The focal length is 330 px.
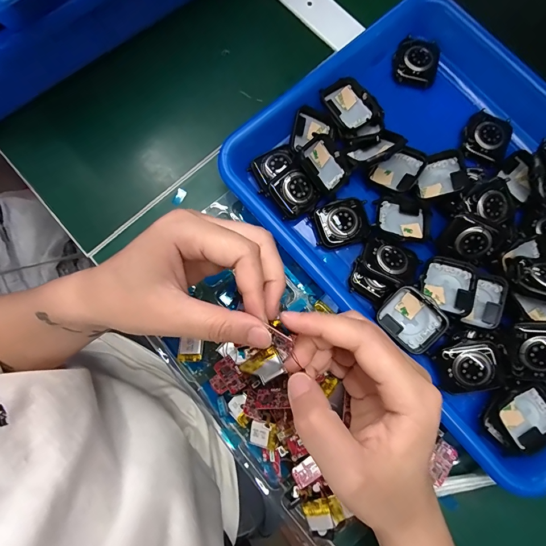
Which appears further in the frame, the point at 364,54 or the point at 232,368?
the point at 364,54

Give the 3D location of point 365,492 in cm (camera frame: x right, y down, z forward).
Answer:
(4.2, 9.9, 14.8)

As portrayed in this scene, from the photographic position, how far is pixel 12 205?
69.8cm

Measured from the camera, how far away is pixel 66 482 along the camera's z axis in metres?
0.189

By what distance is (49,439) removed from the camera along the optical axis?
19.7cm

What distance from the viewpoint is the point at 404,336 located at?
23.9cm

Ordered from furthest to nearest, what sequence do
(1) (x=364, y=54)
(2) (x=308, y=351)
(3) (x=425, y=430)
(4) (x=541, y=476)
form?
(1) (x=364, y=54) > (4) (x=541, y=476) > (2) (x=308, y=351) > (3) (x=425, y=430)

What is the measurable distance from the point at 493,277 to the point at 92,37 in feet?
1.269

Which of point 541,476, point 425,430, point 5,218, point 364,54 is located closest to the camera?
point 425,430

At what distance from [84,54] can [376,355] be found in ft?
1.184

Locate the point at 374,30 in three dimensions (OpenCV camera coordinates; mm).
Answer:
(83, -199, 270)

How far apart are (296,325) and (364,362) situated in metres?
0.037

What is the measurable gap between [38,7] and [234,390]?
0.317 m

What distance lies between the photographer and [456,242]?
0.246 meters

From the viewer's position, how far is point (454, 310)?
9.39 inches

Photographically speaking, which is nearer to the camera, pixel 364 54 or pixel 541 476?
pixel 541 476

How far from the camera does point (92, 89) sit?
333 mm

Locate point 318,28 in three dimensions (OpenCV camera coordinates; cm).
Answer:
(4.8, -25.8, 34.7)

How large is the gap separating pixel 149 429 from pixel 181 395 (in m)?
0.093

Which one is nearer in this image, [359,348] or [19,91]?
[359,348]

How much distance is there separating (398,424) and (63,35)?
367 millimetres

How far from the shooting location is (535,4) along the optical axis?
854mm

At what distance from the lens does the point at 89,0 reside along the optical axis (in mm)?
257
